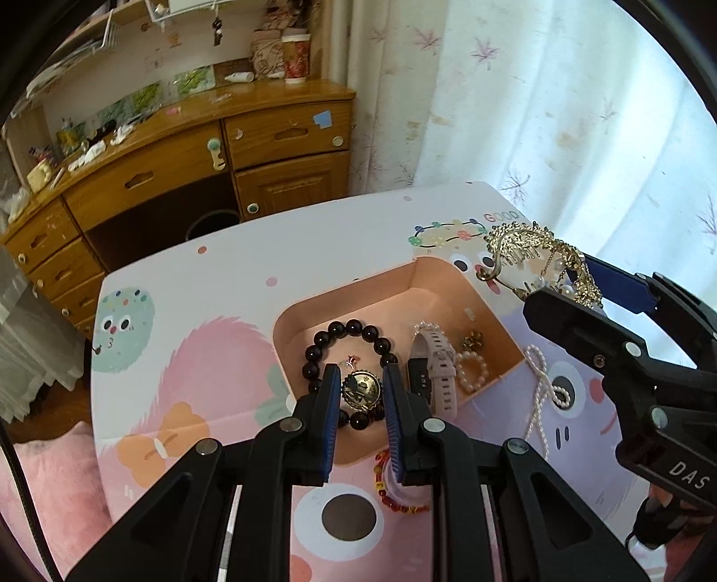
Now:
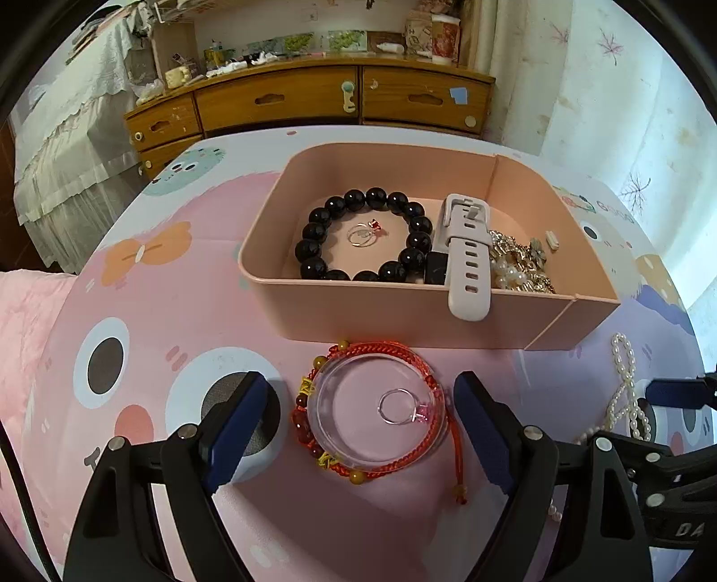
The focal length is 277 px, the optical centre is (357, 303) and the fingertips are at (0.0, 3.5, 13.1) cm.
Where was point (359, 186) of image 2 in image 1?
[321, 327]
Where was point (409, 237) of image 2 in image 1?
[381, 360]
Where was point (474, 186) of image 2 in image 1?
[400, 283]
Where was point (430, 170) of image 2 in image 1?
[366, 290]
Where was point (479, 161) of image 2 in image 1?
[403, 269]
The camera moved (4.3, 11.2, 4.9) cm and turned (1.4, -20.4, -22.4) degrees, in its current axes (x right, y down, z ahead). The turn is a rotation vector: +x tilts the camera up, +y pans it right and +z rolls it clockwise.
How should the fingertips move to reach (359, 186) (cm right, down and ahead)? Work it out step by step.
Same point in image 1: (321, 327)
Lens distortion: small
Without the rotation = (321, 327) rotated by (-1.4, 20.4, 22.4) degrees = (410, 338)
Parallax in y = 338 - 186 = 152 px
Pixels from centre = 338 - 303 = 35 px
Depth = (focal length * move down - pixels from centre * move ahead) / parallax = (277 * 11.2 - 35 * 4.9) / 152 = (3102.4 - 171.5) / 152 = 2930.9 / 152 = 19.3 cm
Right of the camera: about 0.2 cm
Down from the camera: about -8.7 cm
From the fingertips = (right, down, depth) - fingertips = (0.2, -8.7, 19.3) - (0.0, 3.5, 13.1) = (0.2, -12.2, 6.2) cm
If I closed now, would that point be between the fingertips? no
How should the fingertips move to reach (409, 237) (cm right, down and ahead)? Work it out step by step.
Same point in image 1: (381, 360)
Lens distortion: small
Without the rotation = (381, 360) rotated by (-1.4, 20.4, 22.4) degrees = (457, 398)
Parallax in y = 398 - 237 = 161 px
Pixels from centre = 398 - 303 = 95 px
Depth = (focal length * move down - pixels from centre * move ahead) / parallax = (277 * 11.2 - 95 * 4.9) / 161 = (3102.4 - 465.5) / 161 = 2636.9 / 161 = 16.4 cm
Right of the camera: about 3.2 cm
Down from the camera: about -4.0 cm
From the fingertips = (right, down, depth) - fingertips = (3.2, -4.0, 16.4) - (0.0, 3.5, 13.1) = (3.2, -7.5, 3.3) cm
If I closed now, would that point be between the fingertips? no
